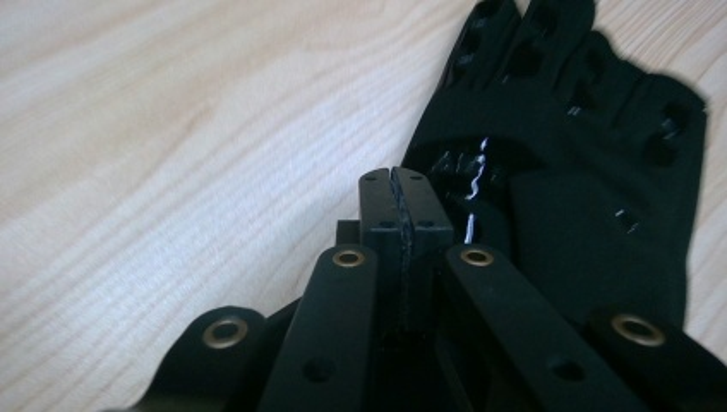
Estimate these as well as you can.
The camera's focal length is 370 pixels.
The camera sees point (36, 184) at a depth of 12 cm.
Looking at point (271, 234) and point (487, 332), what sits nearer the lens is point (487, 332).
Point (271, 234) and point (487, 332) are 8 cm apart.
